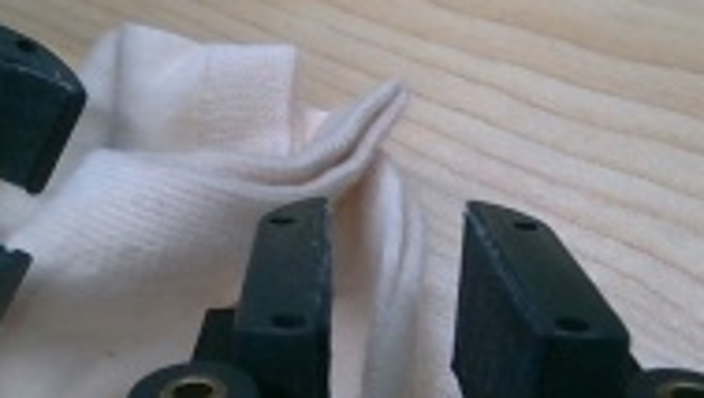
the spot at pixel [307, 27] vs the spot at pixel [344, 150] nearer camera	The spot at pixel [344, 150]
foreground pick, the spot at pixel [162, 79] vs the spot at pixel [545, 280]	The spot at pixel [545, 280]
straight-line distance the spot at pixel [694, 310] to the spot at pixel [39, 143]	119 mm
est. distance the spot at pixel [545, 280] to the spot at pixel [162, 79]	96 mm
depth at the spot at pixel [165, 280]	127 mm
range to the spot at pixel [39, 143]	140 mm
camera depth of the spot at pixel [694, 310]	143 mm
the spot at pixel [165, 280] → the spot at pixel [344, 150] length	44 mm
